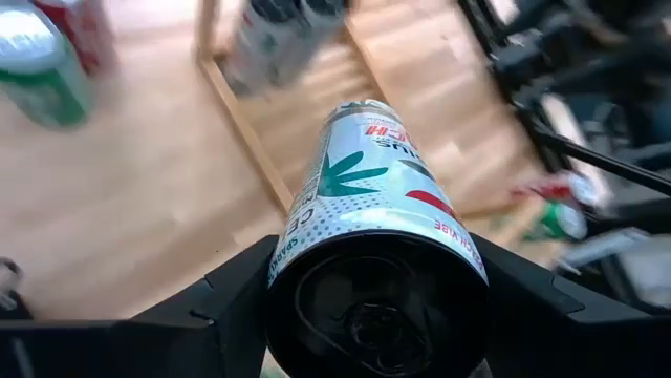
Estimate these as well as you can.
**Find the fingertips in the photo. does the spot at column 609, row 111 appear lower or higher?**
Higher.

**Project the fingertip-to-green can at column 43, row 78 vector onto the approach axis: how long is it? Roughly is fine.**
19 centimeters.

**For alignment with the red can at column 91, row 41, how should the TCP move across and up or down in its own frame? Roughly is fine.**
25 centimeters to the left, 8 centimeters up.

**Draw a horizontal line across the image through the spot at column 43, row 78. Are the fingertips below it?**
Yes.

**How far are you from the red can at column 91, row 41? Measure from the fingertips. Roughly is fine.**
37 centimeters.

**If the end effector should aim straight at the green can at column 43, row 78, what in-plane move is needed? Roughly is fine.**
25 centimeters to the left, 5 centimeters up.

